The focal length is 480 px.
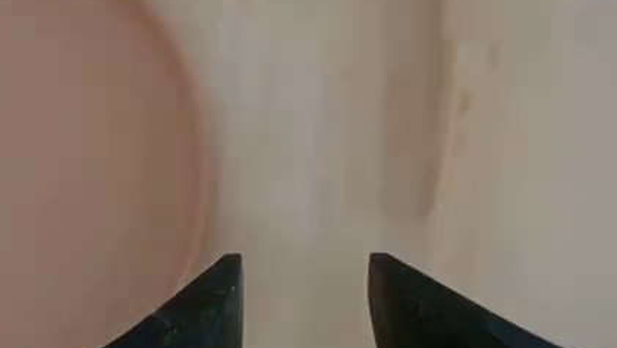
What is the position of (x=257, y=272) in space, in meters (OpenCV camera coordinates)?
(-0.019, 0.036, 0.171)

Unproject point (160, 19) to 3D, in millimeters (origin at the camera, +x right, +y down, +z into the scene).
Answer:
(-58, -60, 181)

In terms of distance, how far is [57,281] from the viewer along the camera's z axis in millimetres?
162

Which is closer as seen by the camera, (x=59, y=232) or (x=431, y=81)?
(x=59, y=232)

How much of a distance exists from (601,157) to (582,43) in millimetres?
47

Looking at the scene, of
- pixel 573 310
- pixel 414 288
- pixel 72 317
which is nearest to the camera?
pixel 414 288

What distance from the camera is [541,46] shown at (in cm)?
19.9

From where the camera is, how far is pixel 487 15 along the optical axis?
19.8cm

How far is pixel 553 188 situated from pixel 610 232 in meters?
0.03

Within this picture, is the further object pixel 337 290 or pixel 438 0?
pixel 438 0

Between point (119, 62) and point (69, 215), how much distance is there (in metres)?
0.06

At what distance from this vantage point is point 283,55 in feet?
0.61

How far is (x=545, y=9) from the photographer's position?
201mm

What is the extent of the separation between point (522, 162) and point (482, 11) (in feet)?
0.20

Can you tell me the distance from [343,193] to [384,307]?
0.09 metres

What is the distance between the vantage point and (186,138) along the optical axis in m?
0.17

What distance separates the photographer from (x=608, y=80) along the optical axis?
0.655ft

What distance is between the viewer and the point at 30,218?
163 mm

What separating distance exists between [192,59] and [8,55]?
70mm

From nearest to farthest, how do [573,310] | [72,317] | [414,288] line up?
[414,288] → [72,317] → [573,310]

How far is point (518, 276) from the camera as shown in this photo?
0.601 feet

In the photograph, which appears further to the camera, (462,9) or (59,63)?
(462,9)

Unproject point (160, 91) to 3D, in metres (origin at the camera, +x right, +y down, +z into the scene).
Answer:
(-0.056, -0.031, 0.177)
